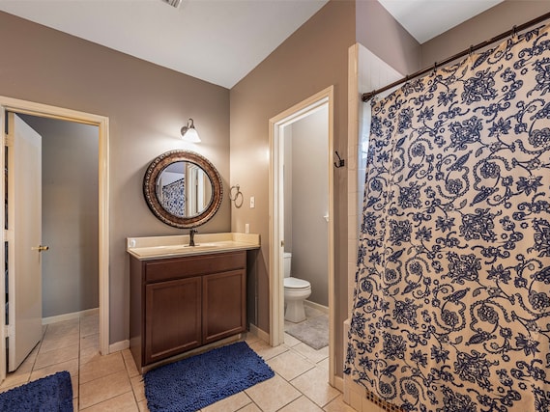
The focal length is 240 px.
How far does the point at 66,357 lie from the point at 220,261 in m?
1.50

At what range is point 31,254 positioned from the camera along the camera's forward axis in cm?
200

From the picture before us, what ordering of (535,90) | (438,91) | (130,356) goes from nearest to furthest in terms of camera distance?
(535,90), (438,91), (130,356)

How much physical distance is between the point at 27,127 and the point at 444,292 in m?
3.17

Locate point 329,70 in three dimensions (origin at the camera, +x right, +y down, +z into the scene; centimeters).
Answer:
(38, -96, 176)

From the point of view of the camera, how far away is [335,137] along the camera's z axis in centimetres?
172

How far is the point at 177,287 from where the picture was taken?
1904 mm

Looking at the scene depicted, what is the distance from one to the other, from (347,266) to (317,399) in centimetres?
88

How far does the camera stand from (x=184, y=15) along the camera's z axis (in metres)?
1.83

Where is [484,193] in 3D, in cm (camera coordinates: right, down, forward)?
(92, -6, 113)

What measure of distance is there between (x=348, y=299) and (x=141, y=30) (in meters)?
2.60

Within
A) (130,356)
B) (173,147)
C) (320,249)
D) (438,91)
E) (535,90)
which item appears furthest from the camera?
(320,249)

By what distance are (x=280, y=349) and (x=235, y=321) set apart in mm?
470

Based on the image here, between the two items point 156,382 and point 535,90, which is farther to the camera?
point 156,382

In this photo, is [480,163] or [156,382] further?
[156,382]

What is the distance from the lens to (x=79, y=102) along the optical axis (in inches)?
77.8

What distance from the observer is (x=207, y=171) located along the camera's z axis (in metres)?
2.64

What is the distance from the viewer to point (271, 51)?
2.28m

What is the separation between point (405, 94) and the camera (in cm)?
142

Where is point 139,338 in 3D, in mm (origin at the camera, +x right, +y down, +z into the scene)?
(-1027, 1000, 1796)

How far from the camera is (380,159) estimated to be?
1.49m

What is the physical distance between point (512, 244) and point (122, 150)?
2696 mm
